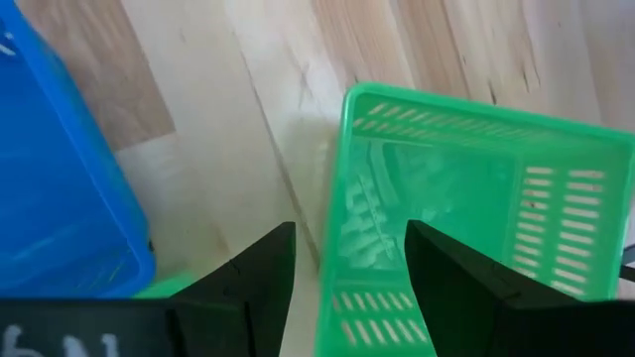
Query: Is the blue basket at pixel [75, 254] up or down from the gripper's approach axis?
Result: down
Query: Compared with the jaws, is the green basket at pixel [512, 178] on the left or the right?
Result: right
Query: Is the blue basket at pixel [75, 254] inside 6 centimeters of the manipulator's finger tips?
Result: no
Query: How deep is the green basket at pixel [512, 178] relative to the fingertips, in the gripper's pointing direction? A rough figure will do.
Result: around 10 centimeters
